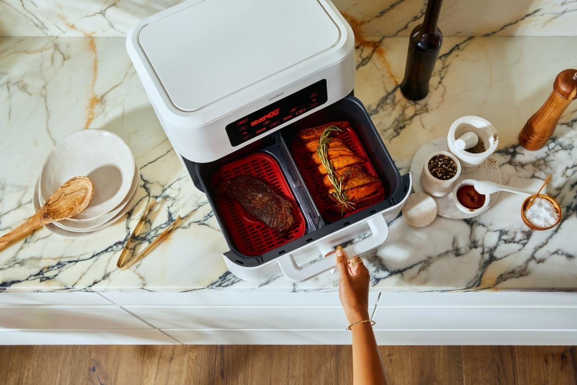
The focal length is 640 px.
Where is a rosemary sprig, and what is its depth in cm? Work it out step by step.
Position in the image: (331, 169)
Edge pixels: (324, 130), (343, 212)
Apparent size = √((343 - 324)² + (212 - 130)²) = 84 px
Real size ≈ 15.4 cm
Depth = focal length · real size / apparent size = 640 · 15.4 / 84 = 117.3 cm
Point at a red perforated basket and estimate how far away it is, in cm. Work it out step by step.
Position in the image: (247, 222)
Edge pixels: (247, 157), (265, 251)
Apparent size = √((265 - 247)² + (251 - 157)²) = 96 px
Real size ≈ 18.2 cm
Depth = focal length · real size / apparent size = 640 · 18.2 / 96 = 121.3 cm
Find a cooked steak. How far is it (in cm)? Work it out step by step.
Position in the image: (259, 201)
Edge pixels: (225, 179), (293, 222)
Apparent size = √((293 - 225)² + (222 - 179)²) = 80 px
Real size ≈ 15.0 cm
Depth = focal length · real size / apparent size = 640 · 15.0 / 80 = 120.0 cm
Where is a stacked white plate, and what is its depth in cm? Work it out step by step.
Position in the image: (101, 173)
Edge pixels: (66, 235), (111, 133)
Apparent size = √((111 - 66)² + (235 - 133)²) = 111 px
Real size ≈ 22.5 cm
Depth = focal length · real size / apparent size = 640 · 22.5 / 111 = 129.7 cm
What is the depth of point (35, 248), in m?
1.272
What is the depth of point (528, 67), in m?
1.363
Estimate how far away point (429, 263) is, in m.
1.228
